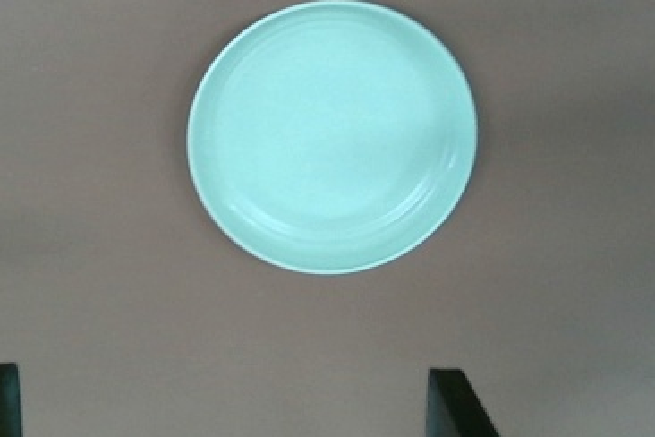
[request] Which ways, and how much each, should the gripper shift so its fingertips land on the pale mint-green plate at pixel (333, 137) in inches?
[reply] right 2.2; up 0.7; forward 13.3
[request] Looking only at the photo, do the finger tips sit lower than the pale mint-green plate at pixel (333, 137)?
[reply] yes
